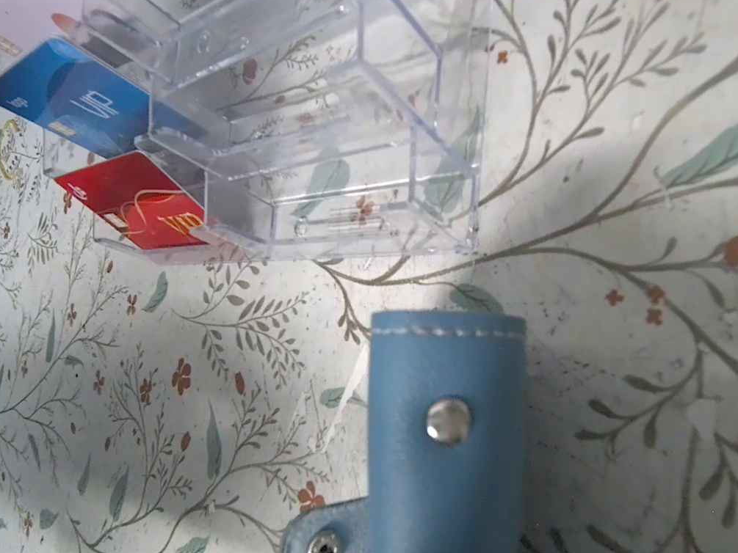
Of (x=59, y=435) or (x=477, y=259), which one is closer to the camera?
(x=477, y=259)

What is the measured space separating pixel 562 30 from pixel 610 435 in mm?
106

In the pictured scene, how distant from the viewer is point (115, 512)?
0.287 meters

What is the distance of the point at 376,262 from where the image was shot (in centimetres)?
17.8

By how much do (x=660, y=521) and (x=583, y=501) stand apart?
19 mm

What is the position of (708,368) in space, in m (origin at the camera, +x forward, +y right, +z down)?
(0.101, 0.077, 0.019)

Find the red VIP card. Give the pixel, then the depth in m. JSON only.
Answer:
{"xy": [136, 206], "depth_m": 0.236}

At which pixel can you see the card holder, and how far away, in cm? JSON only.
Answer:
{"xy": [441, 496], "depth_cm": 7.0}

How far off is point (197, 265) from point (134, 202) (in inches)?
1.57

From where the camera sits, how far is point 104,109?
218 mm

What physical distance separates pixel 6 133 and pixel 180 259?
33.8 centimetres

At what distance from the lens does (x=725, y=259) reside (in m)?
0.102

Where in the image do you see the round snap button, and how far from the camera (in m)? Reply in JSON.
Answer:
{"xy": [448, 421], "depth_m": 0.071}

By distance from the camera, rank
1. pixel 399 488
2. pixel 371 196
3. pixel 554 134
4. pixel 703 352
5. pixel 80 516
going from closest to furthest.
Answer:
pixel 399 488, pixel 703 352, pixel 554 134, pixel 371 196, pixel 80 516

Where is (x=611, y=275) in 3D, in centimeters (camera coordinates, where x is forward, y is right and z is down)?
(11.9, 6.3, 0.0)

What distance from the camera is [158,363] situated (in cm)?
27.4

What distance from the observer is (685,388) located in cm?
10.3

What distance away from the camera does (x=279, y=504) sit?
0.196 m

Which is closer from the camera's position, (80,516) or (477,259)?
(477,259)

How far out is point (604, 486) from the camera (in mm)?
113
